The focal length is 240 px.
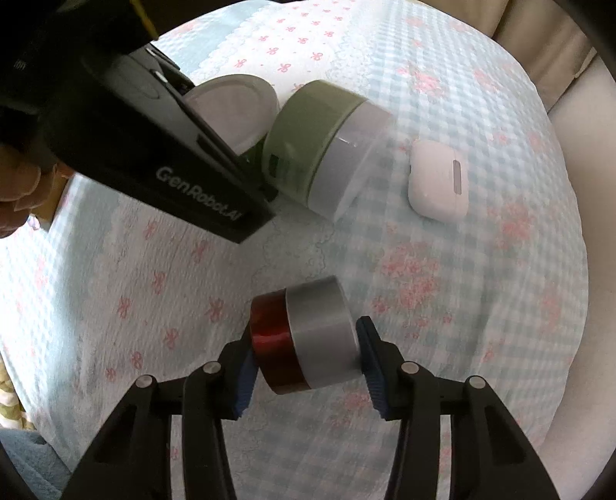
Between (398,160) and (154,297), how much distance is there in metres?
0.19

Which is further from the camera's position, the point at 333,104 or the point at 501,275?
the point at 501,275

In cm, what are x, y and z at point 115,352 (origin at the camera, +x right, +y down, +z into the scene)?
(-14.2, 6.7, 12.2)

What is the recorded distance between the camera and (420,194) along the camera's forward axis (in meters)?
0.13

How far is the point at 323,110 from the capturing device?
9.0 cm

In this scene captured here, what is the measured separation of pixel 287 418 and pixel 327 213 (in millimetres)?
121

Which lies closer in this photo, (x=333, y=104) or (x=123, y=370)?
(x=333, y=104)

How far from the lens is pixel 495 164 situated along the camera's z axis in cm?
14.7

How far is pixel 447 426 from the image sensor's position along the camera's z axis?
0.11 metres

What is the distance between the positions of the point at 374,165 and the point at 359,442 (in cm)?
18.5

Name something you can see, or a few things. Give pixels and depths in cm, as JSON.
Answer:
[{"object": "patterned cloth", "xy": [462, 307], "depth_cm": 12.8}]

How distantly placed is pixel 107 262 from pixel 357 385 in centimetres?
20.1

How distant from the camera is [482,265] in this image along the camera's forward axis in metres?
0.13

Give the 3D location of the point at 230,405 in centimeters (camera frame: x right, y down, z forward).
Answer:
(-2.5, 4.6, 6.2)

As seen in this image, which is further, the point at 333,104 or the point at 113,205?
the point at 113,205

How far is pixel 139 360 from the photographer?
12.2 cm

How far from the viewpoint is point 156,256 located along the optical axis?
0.14 metres

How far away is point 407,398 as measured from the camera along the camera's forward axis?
2.50 inches
